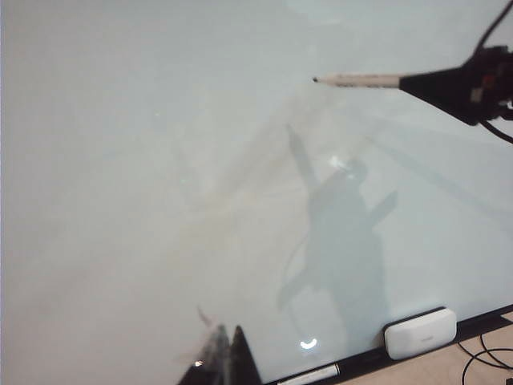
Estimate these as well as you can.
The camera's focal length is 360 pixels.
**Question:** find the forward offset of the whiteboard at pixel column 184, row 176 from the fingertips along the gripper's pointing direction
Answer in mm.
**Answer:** 372 millimeters.

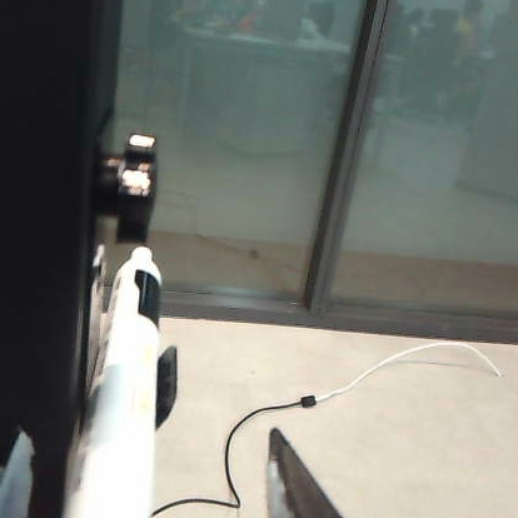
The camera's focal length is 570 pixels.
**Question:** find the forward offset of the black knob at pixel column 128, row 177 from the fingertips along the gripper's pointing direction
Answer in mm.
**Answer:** 31 millimeters.

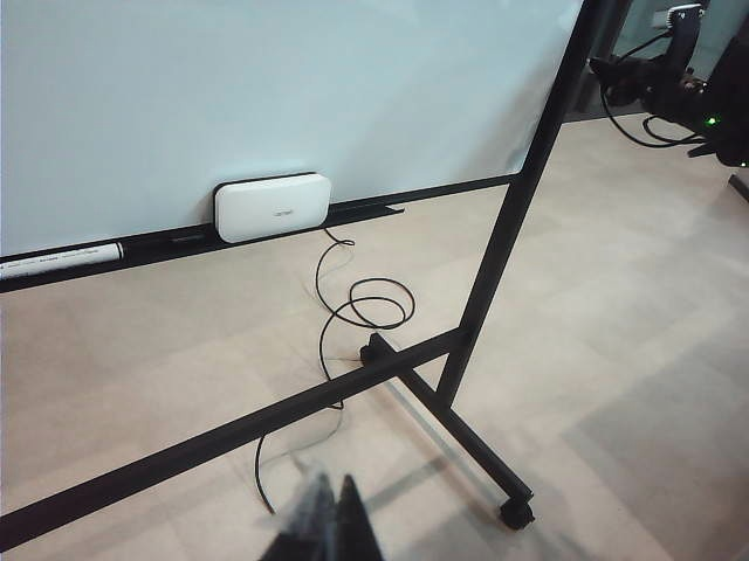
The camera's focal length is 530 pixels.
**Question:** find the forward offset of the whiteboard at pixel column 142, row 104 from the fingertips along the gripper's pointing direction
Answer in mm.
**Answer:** 399 millimeters.

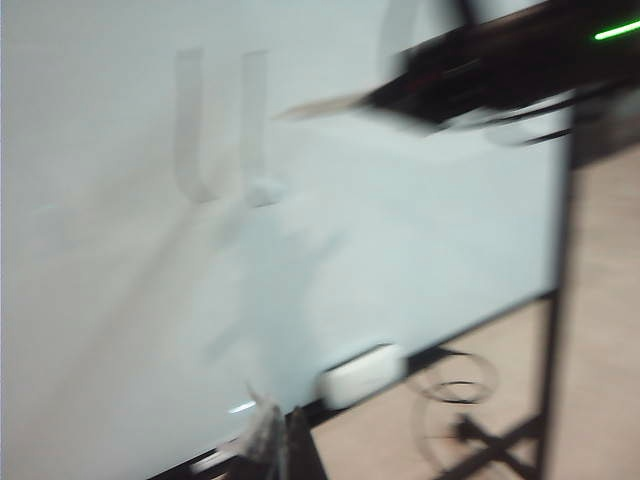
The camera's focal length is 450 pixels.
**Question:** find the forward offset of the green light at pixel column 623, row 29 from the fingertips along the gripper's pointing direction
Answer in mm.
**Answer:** 204 millimeters.

